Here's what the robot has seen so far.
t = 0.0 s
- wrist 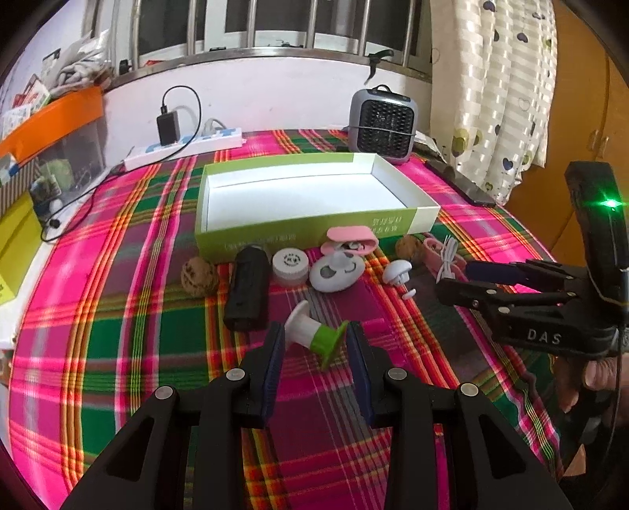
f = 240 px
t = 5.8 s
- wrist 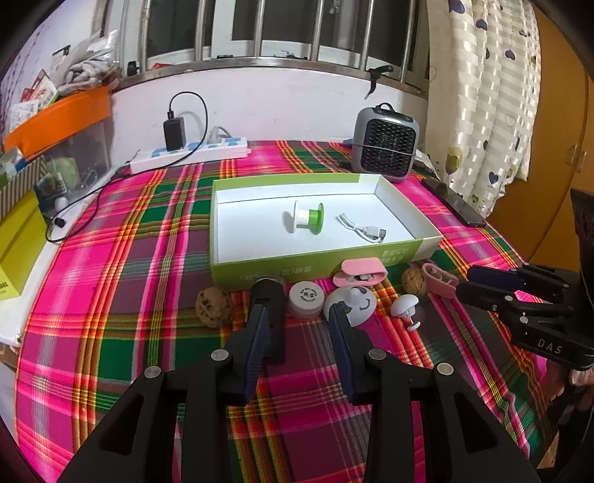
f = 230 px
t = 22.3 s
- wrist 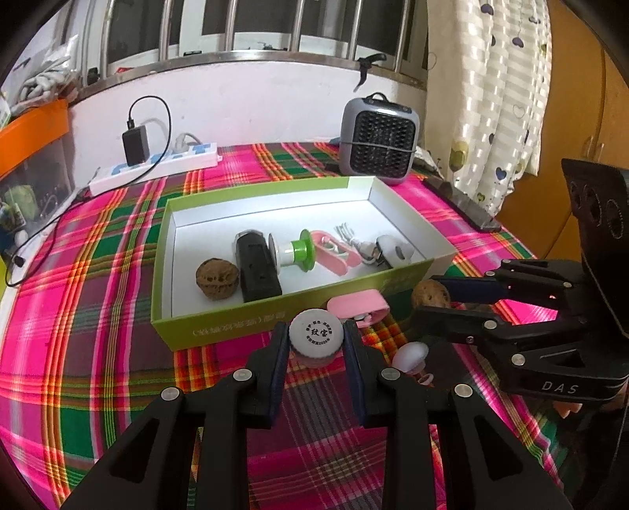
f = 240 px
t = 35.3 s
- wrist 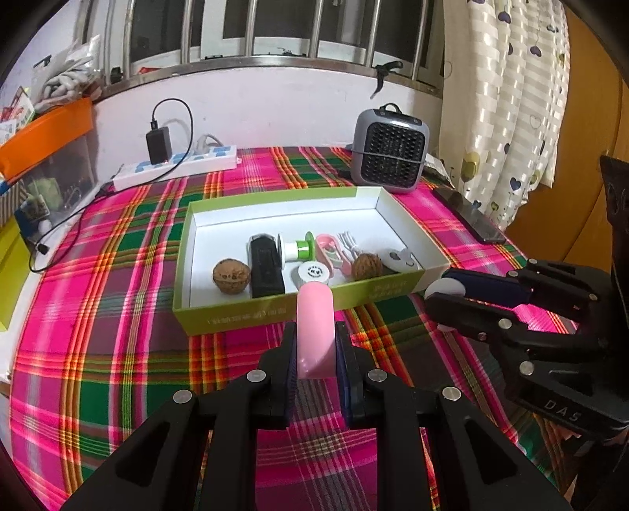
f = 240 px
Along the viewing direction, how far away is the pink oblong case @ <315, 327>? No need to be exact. 4 in
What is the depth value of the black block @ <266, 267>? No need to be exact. 8 in
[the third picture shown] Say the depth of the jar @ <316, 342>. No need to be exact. 4 in
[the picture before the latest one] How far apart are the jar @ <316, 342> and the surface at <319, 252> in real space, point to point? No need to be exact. 4 in
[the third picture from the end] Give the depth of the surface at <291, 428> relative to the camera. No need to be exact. 4 in
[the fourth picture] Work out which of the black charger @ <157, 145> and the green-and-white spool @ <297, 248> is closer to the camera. The green-and-white spool
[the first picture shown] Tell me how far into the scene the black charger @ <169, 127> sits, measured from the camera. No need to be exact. 14 in
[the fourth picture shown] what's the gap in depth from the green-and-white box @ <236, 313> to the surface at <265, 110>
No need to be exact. 11 in
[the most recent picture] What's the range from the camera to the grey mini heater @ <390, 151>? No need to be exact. 13 in
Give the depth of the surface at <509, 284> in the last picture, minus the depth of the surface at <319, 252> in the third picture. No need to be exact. -4 in
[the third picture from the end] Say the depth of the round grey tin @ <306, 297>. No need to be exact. 7 in
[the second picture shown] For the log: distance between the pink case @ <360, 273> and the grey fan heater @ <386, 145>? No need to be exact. 11 in
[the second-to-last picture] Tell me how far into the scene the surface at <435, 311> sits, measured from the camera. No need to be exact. 5 in
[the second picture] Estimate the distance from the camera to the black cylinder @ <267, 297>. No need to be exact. 6 in
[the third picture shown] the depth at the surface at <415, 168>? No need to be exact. 19 in
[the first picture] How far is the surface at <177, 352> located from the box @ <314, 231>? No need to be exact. 6 in
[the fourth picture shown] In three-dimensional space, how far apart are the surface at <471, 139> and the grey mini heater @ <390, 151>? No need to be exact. 9 in
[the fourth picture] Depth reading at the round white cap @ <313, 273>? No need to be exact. 8 in
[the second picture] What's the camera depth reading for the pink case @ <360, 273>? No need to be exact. 7 in
